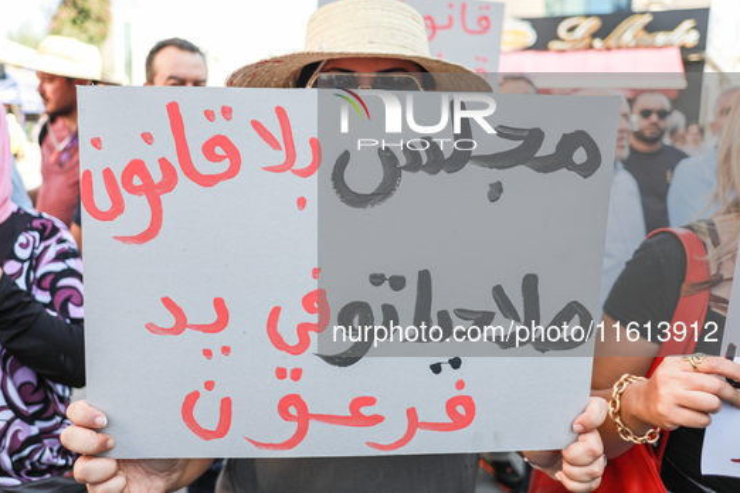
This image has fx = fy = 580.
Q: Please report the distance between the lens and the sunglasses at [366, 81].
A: It's 75.8 centimeters away.
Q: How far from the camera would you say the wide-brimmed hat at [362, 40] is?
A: About 79.4 centimeters.
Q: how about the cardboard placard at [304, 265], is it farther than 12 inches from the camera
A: yes
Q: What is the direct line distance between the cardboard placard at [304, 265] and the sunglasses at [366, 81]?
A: Around 29.0 centimeters.
